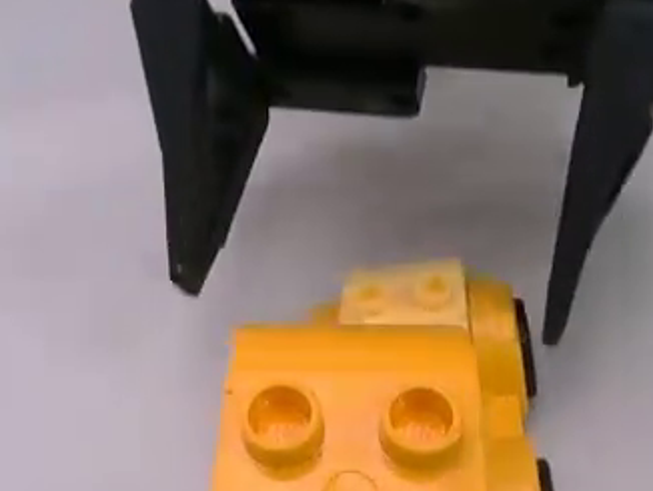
In this picture, how far from the camera is the point at (x=467, y=117)?
About 299 millimetres.
What is the distance between the camera and the point at (x=255, y=389)?
About 95 millimetres.
farther from camera: the point at (x=573, y=267) or the point at (x=359, y=25)?
The point at (x=359, y=25).
In three-dimensional space, how far apart are the point at (x=359, y=25) and the point at (x=573, y=267)?
About 92 millimetres.
